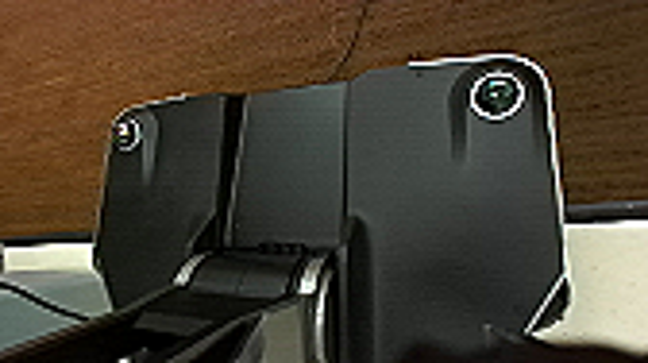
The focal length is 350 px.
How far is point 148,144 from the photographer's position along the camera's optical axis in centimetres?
55.1

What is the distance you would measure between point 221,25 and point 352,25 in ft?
1.074

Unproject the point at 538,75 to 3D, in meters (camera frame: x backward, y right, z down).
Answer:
(-0.393, 0.242, -0.120)

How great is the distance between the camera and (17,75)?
1087mm

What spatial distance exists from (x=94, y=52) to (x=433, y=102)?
1.018m

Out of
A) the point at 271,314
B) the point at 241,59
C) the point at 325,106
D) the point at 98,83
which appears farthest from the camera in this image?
the point at 98,83

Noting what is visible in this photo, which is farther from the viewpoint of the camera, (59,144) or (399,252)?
(59,144)

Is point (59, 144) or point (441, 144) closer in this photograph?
point (441, 144)

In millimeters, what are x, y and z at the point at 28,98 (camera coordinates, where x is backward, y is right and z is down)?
(-1081, -915, -258)

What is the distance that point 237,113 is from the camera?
1.770 ft

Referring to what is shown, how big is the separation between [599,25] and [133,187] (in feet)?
2.624

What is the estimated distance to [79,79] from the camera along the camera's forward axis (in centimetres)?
100.6

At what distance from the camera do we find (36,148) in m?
1.035

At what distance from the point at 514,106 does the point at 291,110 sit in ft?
0.966

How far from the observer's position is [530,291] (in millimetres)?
373

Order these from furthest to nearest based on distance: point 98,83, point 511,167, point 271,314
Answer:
point 98,83 → point 511,167 → point 271,314

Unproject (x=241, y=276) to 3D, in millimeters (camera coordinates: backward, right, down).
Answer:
(-368, -87, 100)

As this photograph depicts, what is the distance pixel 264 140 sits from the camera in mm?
527

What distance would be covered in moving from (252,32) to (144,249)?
21.03 inches

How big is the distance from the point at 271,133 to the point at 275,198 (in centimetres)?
10.0

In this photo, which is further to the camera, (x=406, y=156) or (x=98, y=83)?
(x=98, y=83)

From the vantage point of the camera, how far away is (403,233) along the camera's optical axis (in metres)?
0.411

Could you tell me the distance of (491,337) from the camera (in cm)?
33.8
